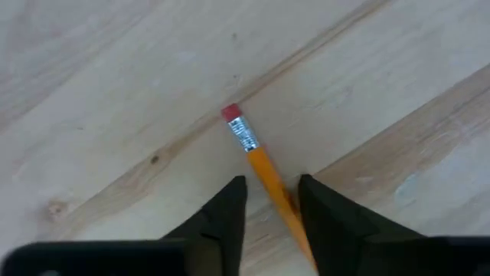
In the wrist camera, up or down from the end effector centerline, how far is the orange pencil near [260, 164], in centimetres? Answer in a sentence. Jog 1.8 cm up.
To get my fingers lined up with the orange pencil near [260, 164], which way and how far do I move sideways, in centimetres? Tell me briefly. Close to 0.5 cm to the left.
